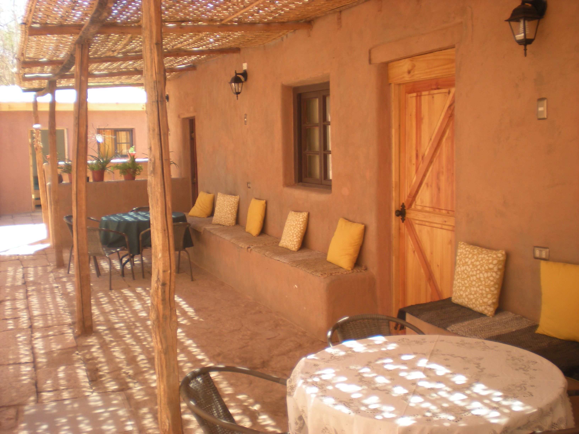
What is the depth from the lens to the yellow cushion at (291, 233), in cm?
647.4
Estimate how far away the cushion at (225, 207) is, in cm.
836.8
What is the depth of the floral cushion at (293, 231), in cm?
647.4
